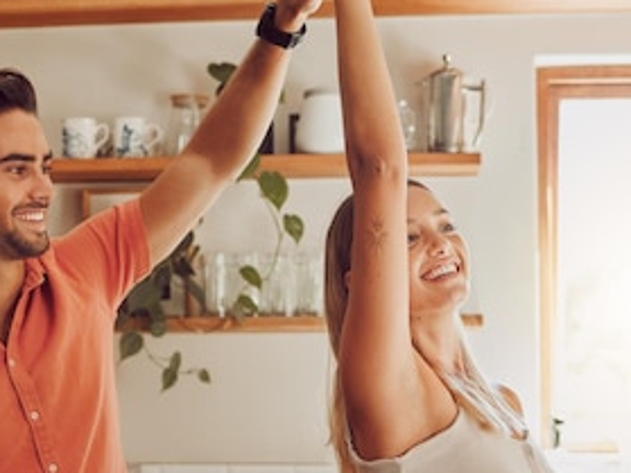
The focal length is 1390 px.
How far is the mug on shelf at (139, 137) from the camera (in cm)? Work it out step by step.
Endpoints: (111, 137), (161, 137)
True size ~ 11.4 cm
Size in pixels = 161 - 111 = 50 px
Distance from the camera = focal length * true size / size in pixels = 1390 * 11.4 / 50 = 316.9 cm
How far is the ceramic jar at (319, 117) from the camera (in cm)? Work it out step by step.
Endpoints: (319, 88), (319, 153)
True size ~ 14.7 cm
Size in pixels = 153 - 88 = 65 px
Distance from the camera = focal length * true size / size in pixels = 1390 * 14.7 / 65 = 314.4 cm
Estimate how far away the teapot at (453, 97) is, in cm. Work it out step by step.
Endpoints: (446, 53), (446, 153)
True size ~ 22.2 cm
Size in pixels = 153 - 53 = 100 px
Distance from the camera = focal length * true size / size in pixels = 1390 * 22.2 / 100 = 308.6 cm
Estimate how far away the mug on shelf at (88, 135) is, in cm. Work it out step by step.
Endpoints: (61, 138), (110, 138)
True size ~ 11.3 cm
Size in pixels = 110 - 61 = 49 px
Distance from the camera = focal length * true size / size in pixels = 1390 * 11.3 / 49 = 320.6 cm
